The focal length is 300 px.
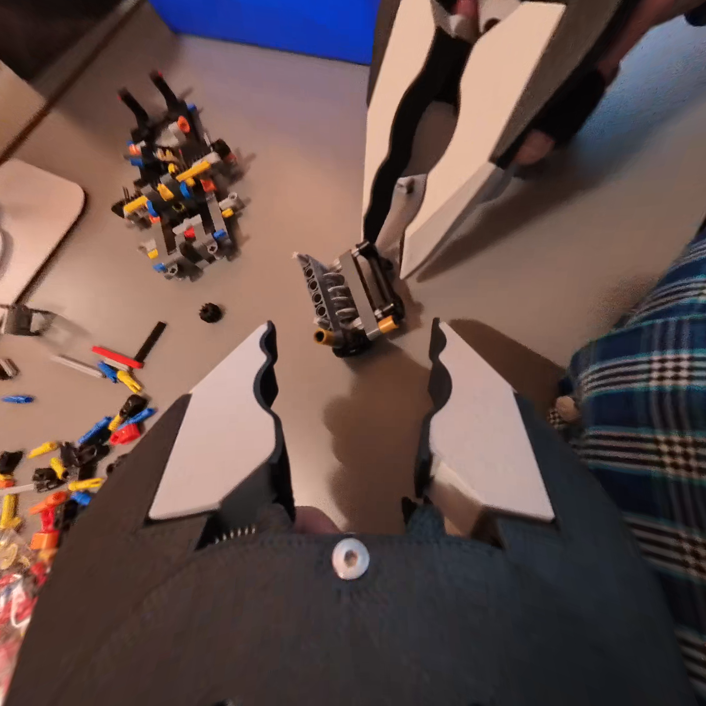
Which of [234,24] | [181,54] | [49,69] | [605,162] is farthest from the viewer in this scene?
[49,69]

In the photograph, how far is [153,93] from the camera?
29.6cm

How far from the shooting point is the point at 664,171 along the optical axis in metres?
0.157

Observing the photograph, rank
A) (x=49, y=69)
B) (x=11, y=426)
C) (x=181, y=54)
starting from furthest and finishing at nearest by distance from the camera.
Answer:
(x=49, y=69), (x=181, y=54), (x=11, y=426)

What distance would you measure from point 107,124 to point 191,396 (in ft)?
1.246

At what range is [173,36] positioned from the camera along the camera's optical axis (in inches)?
12.41

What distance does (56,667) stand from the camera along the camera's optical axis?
0.136ft

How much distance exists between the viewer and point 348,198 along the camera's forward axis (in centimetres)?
20.3

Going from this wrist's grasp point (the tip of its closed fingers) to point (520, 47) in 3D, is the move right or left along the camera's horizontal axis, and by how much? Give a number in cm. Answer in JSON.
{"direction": "right", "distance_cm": 5.4}

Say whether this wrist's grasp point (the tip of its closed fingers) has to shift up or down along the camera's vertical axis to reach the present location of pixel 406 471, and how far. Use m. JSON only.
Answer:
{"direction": "down", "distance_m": 0.075}

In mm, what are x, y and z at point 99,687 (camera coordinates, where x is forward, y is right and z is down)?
(37, -32, 42)

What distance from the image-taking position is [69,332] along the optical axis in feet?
0.757

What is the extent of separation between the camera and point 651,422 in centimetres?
7.4

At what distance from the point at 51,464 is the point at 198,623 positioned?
0.795 ft

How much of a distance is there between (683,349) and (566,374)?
7.5 centimetres

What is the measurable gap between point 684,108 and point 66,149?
1.652 ft

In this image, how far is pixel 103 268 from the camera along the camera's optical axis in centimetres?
24.2

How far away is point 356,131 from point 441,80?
0.106m

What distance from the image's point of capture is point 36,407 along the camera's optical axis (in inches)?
8.54

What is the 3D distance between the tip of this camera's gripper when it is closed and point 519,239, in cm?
10.6

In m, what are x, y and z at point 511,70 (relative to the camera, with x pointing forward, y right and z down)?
(0.099, 0.053, -0.094)

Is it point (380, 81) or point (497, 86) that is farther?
point (380, 81)

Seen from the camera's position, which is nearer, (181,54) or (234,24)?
(234,24)

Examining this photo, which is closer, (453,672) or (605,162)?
(453,672)

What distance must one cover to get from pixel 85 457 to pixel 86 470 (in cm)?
1.1

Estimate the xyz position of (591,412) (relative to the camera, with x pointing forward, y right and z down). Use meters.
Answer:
(0.089, 0.072, 0.018)

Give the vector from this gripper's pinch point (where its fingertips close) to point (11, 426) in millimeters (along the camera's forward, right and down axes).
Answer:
(66, -251, 70)
